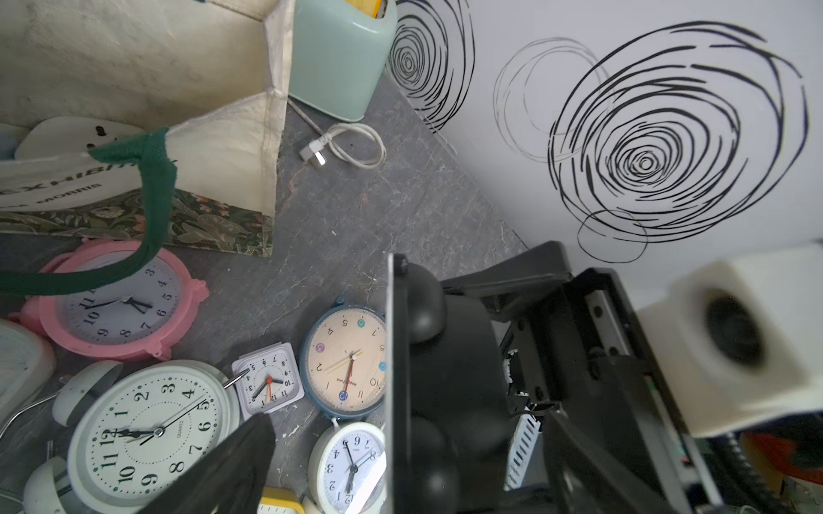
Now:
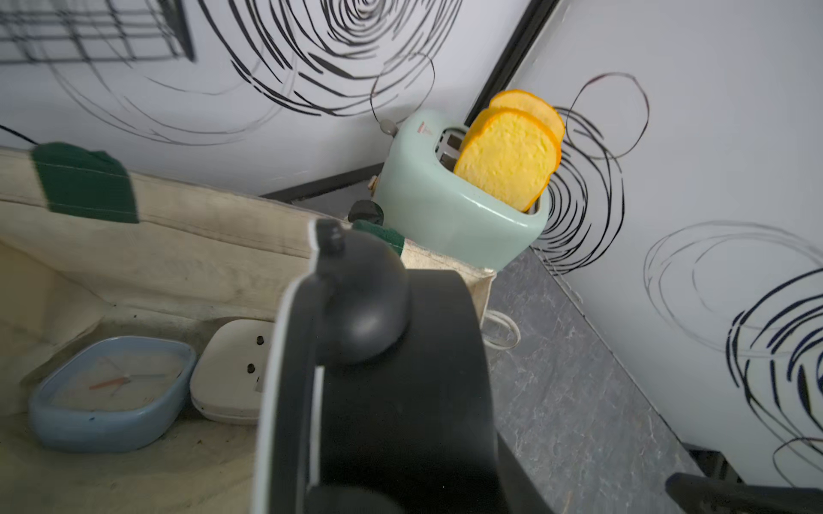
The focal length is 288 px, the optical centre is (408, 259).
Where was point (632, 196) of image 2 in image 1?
[478, 32]
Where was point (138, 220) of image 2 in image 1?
out of view
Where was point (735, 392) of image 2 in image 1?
[555, 194]
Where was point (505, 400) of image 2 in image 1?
[381, 212]
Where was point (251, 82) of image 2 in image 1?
out of view
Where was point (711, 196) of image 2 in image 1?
[529, 17]
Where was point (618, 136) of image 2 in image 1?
out of view
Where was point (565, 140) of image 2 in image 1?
out of view
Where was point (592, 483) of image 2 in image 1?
[453, 266]
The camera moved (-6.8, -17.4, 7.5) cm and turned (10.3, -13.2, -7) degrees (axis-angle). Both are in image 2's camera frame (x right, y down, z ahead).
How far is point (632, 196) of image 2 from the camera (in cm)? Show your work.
Same point in image 1: (478, 32)
Lens distortion: small, but non-square pixels can throw off triangulation
Depth ≈ 46.8 cm
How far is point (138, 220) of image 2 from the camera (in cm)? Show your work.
Same point in image 1: out of view, so can't triangulate
Depth ≈ 17.5 cm
